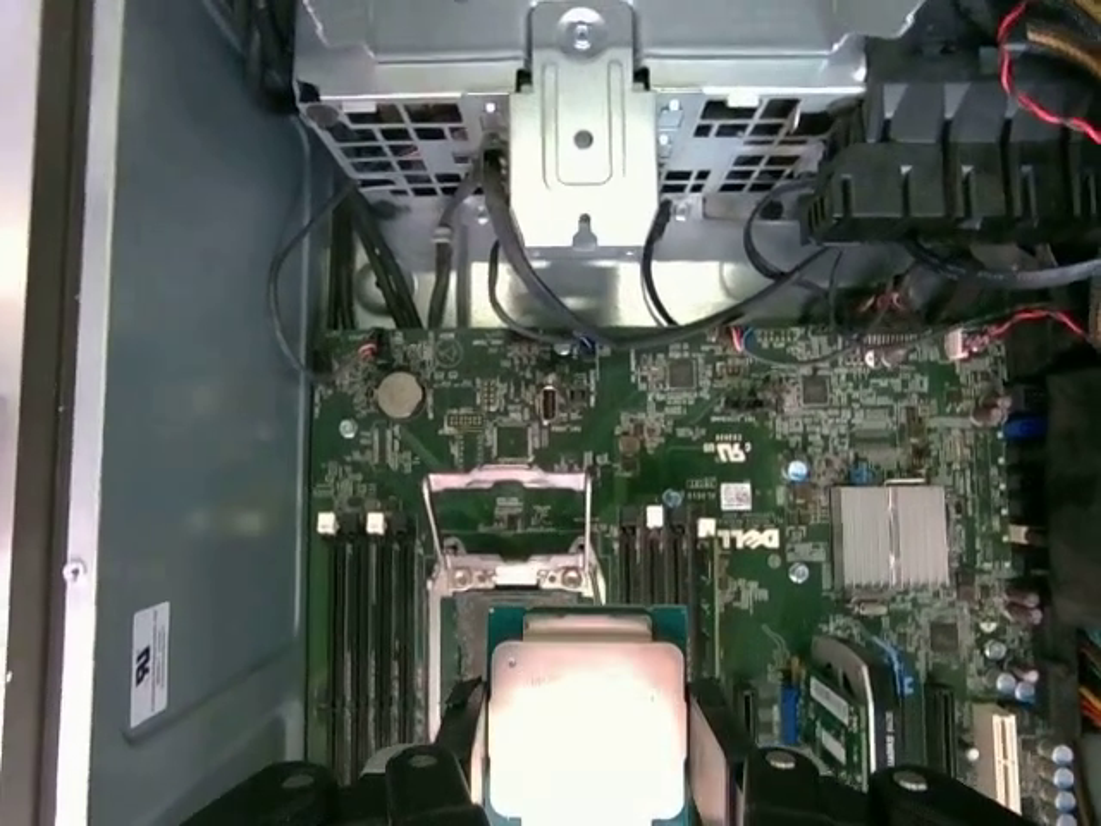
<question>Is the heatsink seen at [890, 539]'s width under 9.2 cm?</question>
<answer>yes</answer>
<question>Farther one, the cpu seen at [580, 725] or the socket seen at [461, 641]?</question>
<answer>socket</answer>
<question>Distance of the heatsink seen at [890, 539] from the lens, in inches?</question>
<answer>11.1</answer>
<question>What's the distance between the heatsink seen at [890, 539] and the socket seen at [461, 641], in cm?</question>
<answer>18.4</answer>
